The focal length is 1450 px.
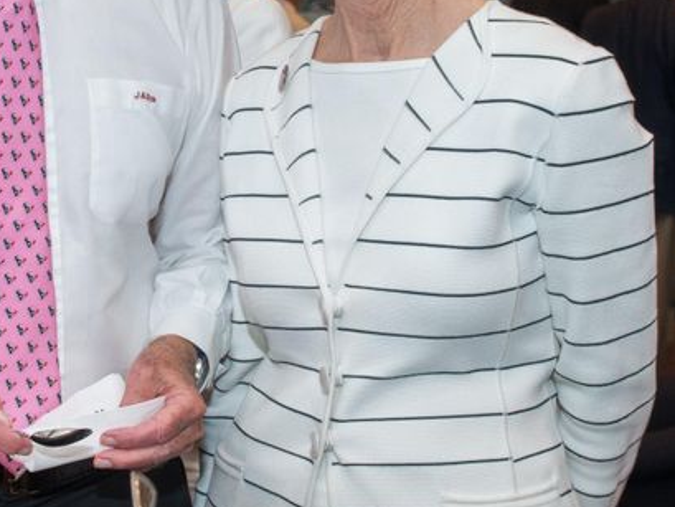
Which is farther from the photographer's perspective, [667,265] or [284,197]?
[667,265]

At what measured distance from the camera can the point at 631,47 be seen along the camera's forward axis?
6.04 m

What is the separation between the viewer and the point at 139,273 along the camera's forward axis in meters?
1.71

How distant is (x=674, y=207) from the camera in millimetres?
6186

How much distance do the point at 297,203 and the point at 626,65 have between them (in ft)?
15.3

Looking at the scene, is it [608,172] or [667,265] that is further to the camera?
[667,265]

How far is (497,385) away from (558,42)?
0.37m

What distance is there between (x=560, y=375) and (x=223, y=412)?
393 mm

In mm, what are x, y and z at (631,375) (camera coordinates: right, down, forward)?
(319, 131, 1649)

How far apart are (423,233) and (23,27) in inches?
19.9

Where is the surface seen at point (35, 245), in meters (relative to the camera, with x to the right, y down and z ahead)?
(-0.33, -0.01, 1.58)

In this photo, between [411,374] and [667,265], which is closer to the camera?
[411,374]

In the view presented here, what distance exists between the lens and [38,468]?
1388 millimetres

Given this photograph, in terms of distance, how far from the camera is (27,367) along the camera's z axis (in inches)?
62.3

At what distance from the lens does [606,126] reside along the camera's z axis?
1545mm

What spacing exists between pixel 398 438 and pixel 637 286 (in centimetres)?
31

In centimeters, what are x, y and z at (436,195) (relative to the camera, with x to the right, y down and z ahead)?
(10, -6, 153)

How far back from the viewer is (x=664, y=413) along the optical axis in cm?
344

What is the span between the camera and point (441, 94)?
5.09 ft

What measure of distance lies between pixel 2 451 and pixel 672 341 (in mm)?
5953

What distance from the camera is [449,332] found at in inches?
60.9
